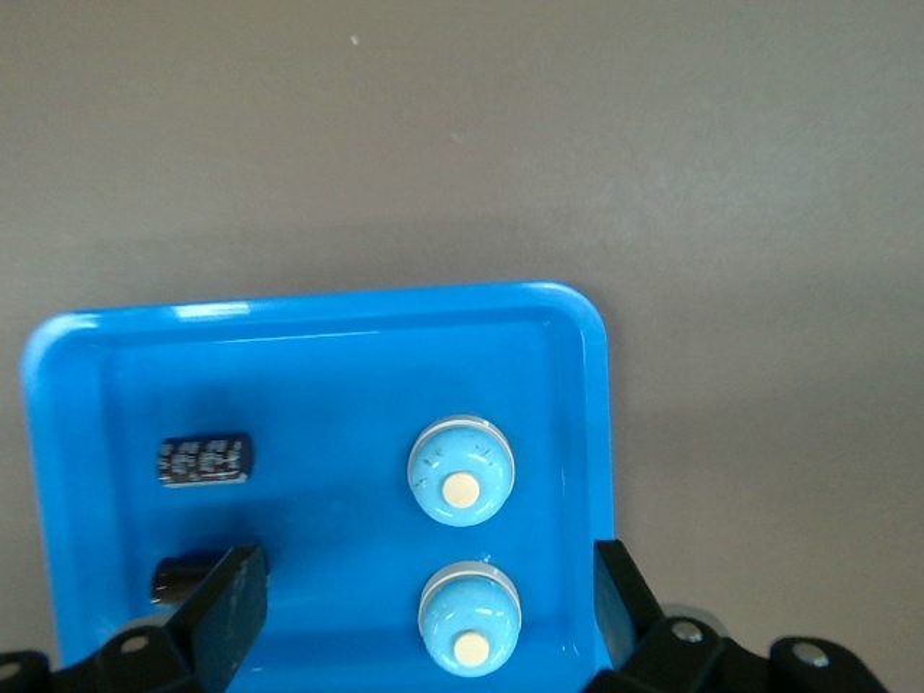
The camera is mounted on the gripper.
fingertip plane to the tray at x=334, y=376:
18.4 centimetres.
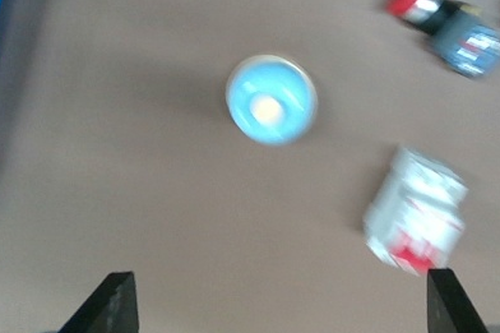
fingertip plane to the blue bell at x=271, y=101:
17.4 centimetres.
